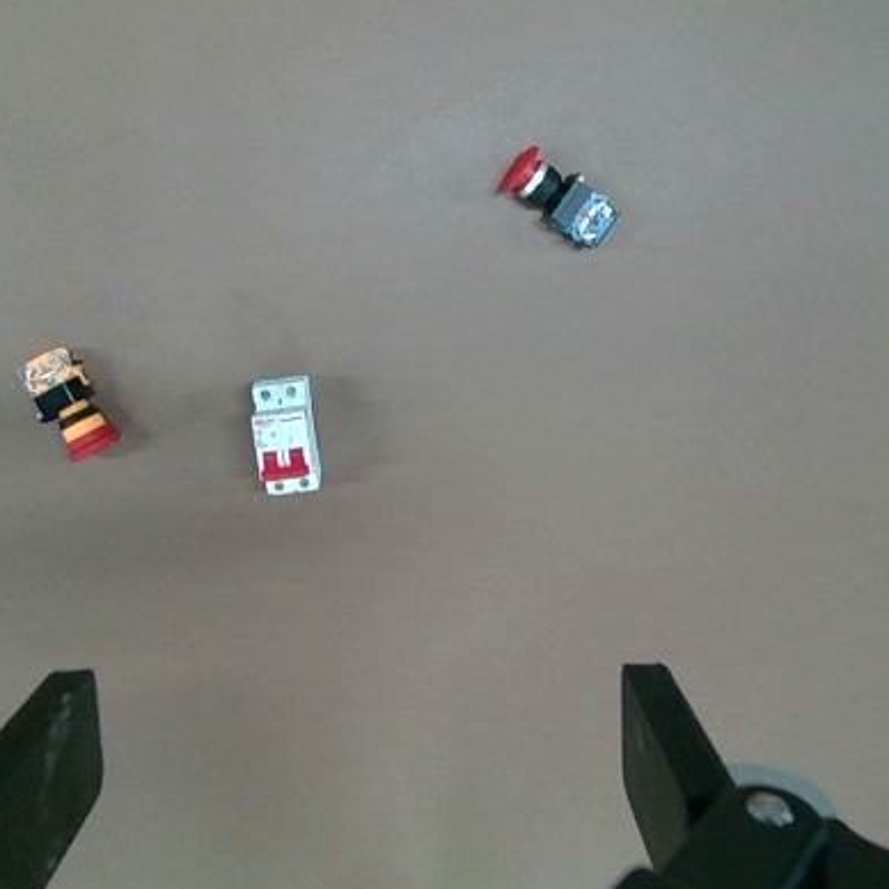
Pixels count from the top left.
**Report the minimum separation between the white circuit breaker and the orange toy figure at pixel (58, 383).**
around 3.9 inches

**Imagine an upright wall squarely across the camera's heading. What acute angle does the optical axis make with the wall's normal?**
around 76 degrees

